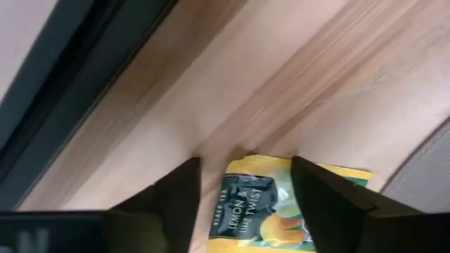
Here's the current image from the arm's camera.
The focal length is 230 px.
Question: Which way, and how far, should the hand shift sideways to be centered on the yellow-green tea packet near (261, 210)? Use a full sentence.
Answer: The lateral move that lines the hand up with the yellow-green tea packet near (261, 210) is 0.5 cm to the right.

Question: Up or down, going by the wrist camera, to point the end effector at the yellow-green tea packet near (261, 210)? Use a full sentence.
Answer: To aim directly at the yellow-green tea packet near (261, 210), the end effector must shift, in its own camera frame, down.

